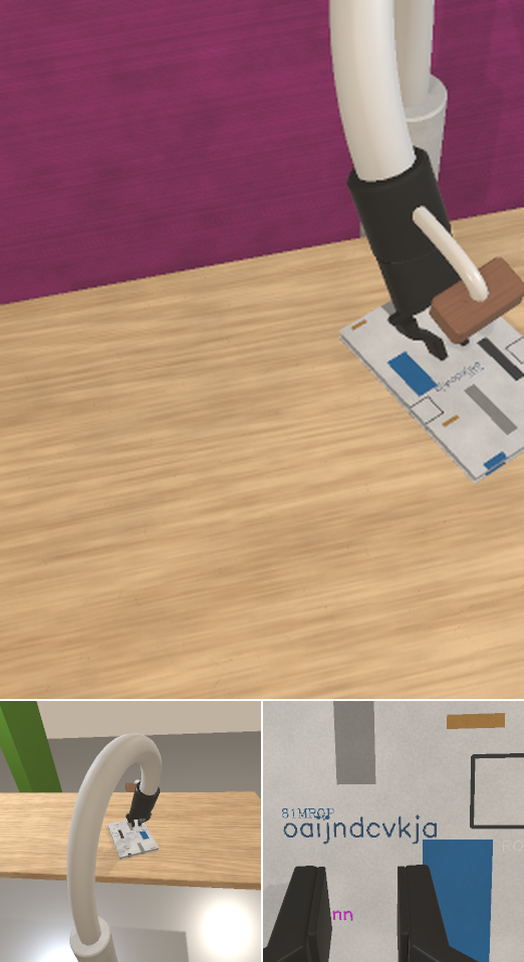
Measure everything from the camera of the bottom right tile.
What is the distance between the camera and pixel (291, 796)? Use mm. 149 millimeters
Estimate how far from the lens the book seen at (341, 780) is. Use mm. 146 millimeters
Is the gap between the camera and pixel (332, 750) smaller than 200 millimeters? yes
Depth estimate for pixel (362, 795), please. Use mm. 147 millimeters
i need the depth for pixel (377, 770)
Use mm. 145 millimeters
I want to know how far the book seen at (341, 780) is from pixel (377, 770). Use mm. 12 millimeters
